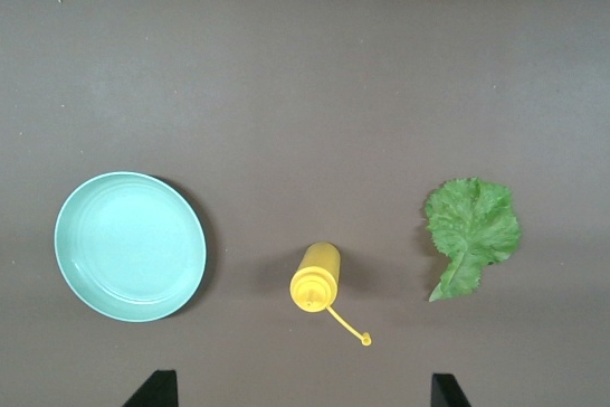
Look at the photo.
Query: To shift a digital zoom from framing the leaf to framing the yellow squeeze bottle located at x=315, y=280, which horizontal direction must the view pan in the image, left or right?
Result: left
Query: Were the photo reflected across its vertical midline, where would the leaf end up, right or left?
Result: left
